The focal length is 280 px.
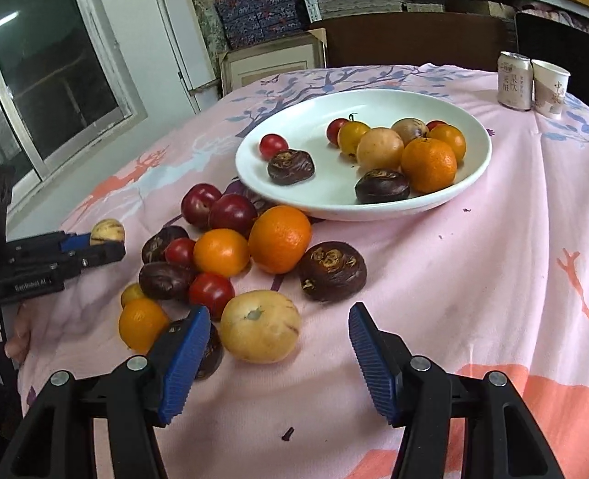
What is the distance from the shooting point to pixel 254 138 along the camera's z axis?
30.6 cm

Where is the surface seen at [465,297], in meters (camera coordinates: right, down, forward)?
(0.099, 0.033, 0.139)

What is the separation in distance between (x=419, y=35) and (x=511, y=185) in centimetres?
108.4

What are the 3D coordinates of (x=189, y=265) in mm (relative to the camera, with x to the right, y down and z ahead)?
(-78, 20, 198)

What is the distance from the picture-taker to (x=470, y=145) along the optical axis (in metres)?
0.220

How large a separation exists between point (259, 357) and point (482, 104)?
0.466 meters

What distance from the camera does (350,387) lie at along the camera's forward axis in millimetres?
120

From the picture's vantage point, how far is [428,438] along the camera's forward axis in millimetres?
48

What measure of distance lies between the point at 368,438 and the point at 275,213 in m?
0.140

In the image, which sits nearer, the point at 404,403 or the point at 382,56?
the point at 404,403

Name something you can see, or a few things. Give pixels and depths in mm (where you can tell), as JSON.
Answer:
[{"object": "dark fruit", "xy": [210, 353]}, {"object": "pale yellow fruit", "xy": [260, 325], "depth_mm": 133}]

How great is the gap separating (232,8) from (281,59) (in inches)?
21.00

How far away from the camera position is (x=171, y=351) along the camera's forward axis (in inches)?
3.21

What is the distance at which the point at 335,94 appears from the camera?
34.5 cm

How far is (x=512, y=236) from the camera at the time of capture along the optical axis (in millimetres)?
156

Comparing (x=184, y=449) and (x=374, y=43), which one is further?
(x=374, y=43)

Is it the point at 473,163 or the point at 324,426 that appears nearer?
the point at 324,426

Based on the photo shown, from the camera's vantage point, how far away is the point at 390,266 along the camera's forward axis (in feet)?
0.573
